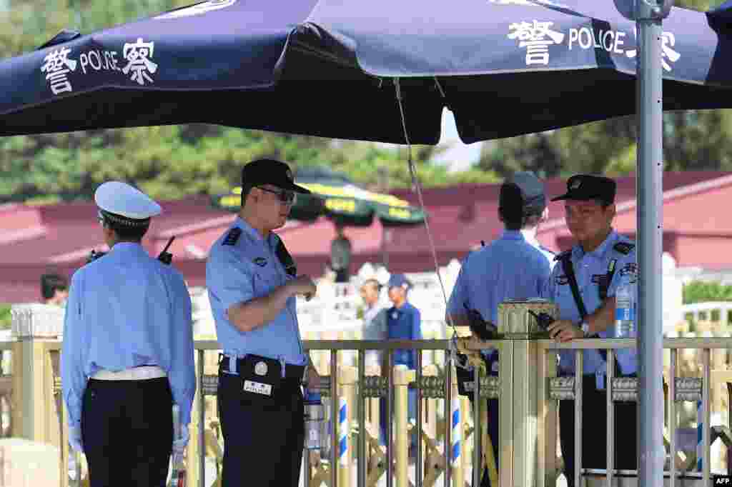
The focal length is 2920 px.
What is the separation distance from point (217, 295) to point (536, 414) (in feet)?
4.89

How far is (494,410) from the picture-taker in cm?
1352

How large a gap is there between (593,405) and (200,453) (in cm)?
254

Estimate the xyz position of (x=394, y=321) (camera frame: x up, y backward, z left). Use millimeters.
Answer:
(-788, -29391, -284)

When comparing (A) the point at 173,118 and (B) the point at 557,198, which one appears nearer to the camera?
(B) the point at 557,198

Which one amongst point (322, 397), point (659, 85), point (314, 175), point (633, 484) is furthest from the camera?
point (314, 175)

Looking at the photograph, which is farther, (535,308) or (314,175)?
(314,175)

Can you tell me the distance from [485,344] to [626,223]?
2441 inches

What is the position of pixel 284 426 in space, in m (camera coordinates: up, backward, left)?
(-0.80, -12.72, 0.36)

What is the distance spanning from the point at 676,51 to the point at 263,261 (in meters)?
2.43

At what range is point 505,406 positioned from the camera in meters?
12.4

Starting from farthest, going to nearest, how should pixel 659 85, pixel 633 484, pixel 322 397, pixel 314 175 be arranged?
pixel 314 175 → pixel 322 397 → pixel 633 484 → pixel 659 85

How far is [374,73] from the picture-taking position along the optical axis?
1028 cm

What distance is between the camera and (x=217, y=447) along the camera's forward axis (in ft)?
56.3

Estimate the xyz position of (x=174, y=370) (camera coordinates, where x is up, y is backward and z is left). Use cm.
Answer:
(-55, -1270, 83)

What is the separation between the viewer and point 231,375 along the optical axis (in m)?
12.6

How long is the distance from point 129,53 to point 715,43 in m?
2.29

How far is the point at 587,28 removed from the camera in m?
10.8

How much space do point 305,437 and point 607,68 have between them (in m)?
2.83

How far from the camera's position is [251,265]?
1266cm

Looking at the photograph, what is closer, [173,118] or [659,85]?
[659,85]

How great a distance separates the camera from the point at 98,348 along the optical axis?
40.8 feet

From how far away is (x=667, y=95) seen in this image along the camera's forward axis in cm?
1441
